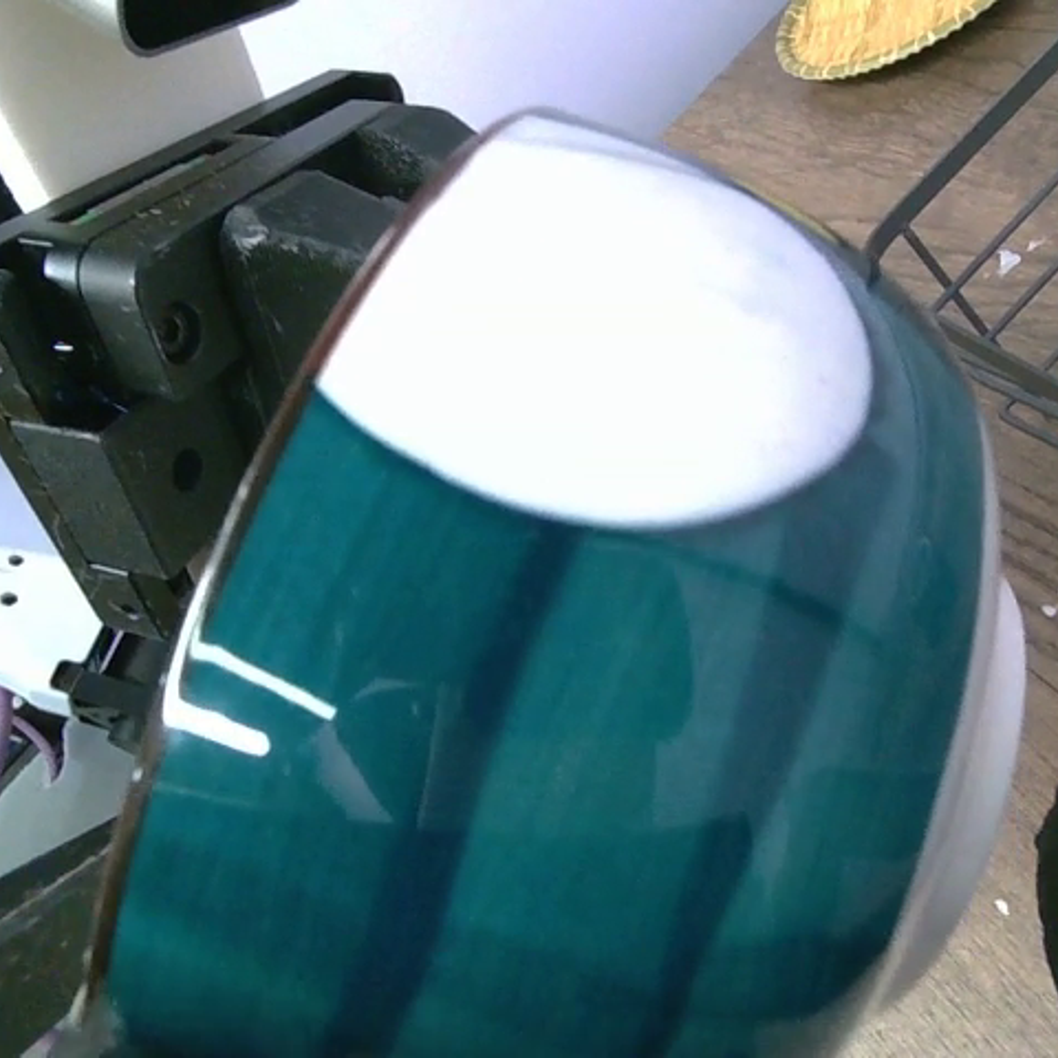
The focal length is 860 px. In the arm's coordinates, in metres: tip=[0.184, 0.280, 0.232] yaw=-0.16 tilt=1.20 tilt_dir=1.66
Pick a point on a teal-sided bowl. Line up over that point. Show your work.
Teal-sided bowl: at (585, 686)
Where the gripper would land: below the image
Error right in the image ≈ 0.024 m
Error up in the image ≈ -0.008 m (measured parallel to the ground, though from here the point appears above the landing spot)
Image right, in the arm's axes = (cos(yaw), sin(yaw)) = (cos(-0.16), sin(-0.16)) = (0.987, -0.159)
Image up, in the arm's axes = (-sin(yaw), cos(yaw)) = (0.159, 0.987)
Move = error right × image right + error up × image up = 0.024 × (0.987, -0.159) + (-0.008) × (0.159, 0.987) = (0.022, -0.012) m
New position = tip + move = (0.184, 0.280) + (0.022, -0.012) = (0.206, 0.268) m
Length of the move = √(0.022² + (-0.012)²) = 0.025 m
Lined up before moving (within 0.02 m)? 0.025 ≥ 0.02, so no
